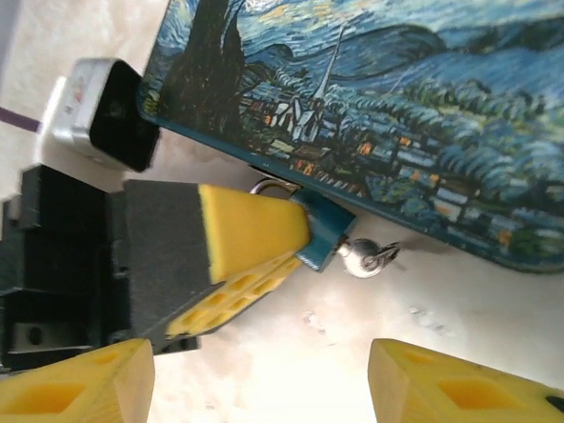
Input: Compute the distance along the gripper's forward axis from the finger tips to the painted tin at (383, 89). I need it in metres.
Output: Approx. 0.032 m.
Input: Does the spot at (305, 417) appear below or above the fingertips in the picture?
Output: The spot at (305, 417) appears below the fingertips in the picture.
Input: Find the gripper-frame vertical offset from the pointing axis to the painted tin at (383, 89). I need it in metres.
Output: Move 0.060 m up.
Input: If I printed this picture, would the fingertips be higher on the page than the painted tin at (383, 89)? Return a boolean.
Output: False.
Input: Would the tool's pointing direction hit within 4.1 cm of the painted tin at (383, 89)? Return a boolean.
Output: false
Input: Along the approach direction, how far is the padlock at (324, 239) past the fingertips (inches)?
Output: Something like 1.8 in.
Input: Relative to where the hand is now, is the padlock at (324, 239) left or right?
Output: Right, no doubt.
